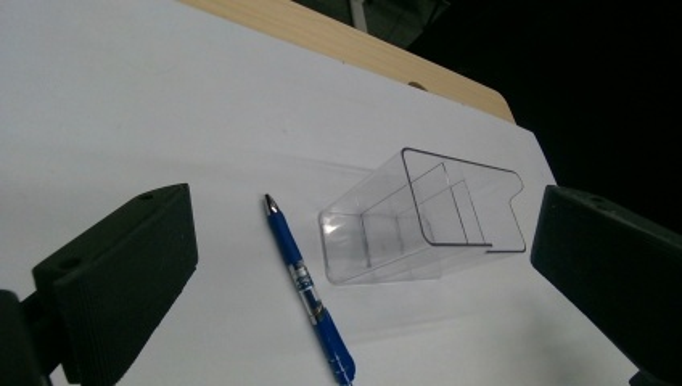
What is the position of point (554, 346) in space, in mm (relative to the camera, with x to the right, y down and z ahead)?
(232, 167, 378)

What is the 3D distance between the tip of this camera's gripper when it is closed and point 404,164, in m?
0.098

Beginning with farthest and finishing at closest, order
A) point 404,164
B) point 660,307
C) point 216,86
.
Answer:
1. point 216,86
2. point 404,164
3. point 660,307

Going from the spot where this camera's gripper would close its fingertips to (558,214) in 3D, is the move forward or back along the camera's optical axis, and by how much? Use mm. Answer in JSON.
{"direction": "back", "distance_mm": 26}

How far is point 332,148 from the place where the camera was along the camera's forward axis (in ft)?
1.050

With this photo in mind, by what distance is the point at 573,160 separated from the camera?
100.4 cm

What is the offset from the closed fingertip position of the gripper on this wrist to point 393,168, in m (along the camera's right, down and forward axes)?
(0.022, -0.017, 0.101)

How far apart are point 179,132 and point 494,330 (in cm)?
32.9

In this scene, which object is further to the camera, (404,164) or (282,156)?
(282,156)

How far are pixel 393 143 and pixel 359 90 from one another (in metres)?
0.069

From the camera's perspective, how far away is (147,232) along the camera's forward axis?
0.069 metres

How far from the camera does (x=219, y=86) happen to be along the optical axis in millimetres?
283

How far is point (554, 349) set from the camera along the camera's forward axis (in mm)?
375

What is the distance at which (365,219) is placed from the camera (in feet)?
0.766

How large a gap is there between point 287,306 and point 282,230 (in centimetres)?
5.1

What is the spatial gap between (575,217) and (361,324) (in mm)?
203

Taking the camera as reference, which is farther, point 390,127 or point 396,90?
point 396,90

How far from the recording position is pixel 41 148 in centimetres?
19.7

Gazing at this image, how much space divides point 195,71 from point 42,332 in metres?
0.266

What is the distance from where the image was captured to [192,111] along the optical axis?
260mm

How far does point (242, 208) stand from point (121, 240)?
188 mm

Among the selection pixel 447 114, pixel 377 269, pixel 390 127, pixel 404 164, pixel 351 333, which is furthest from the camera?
pixel 447 114

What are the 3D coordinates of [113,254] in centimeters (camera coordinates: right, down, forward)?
(-3.9, 1.1, 6.0)

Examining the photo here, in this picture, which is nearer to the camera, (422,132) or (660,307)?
(660,307)

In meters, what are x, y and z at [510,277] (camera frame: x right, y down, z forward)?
(0.188, 0.094, 0.387)

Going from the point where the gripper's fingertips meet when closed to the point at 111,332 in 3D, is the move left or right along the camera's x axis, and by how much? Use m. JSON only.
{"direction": "left", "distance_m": 0.050}

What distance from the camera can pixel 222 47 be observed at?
0.302 metres
